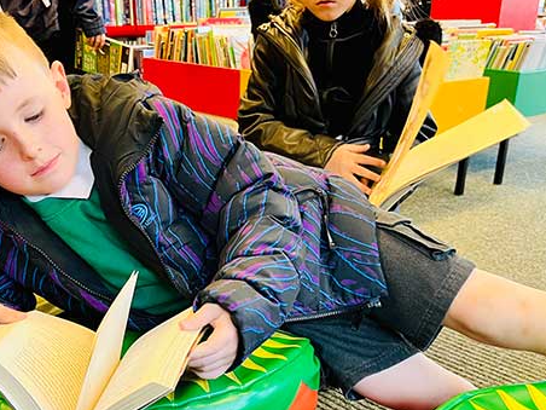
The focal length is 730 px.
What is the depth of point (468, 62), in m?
2.500
